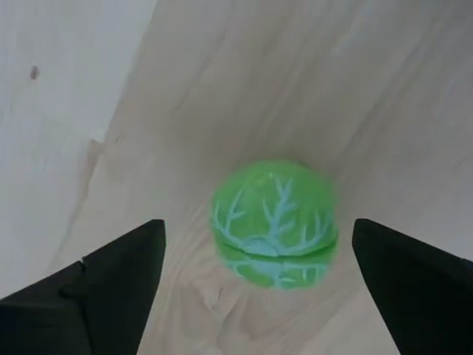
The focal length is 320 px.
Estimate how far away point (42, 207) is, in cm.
15.1
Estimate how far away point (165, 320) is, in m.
0.170
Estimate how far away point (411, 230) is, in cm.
14.0
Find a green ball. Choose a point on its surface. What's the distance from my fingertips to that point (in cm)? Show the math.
Where the fingertips would meet: at (263, 236), depth ≈ 11.0 cm
Green ball: at (273, 221), depth ≈ 10.7 cm
Forward = object depth - fingertip depth = 10.7 - 11.0 = -0.3 cm
Right of the fingertips ≈ 0.3 cm
Down from the fingertips ≈ -0.6 cm
Straight-line distance = √(forward² + right² + down²) = √((-0.3)² + 0.3² + (-0.6)²) = 0.7 cm
